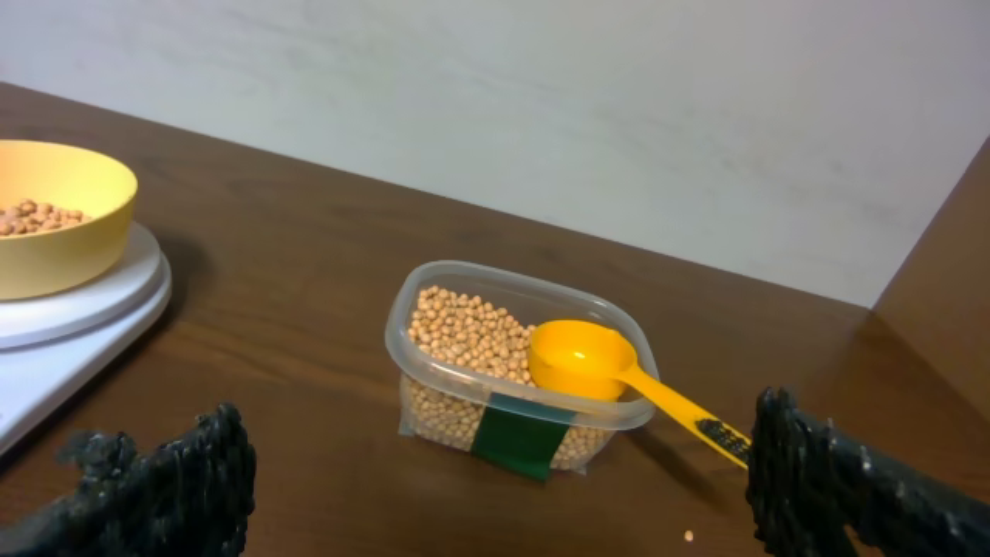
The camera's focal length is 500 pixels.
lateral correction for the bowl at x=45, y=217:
Left.
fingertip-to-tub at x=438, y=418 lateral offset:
3.0 cm left.
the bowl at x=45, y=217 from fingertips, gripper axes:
28.4 cm left; 2.6 cm down; 22.8 cm forward.
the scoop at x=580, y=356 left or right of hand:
Right.
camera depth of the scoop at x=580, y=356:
31.8 cm.
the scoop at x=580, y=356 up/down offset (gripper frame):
10.7 cm down.
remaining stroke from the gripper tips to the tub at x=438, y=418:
15.0 cm.
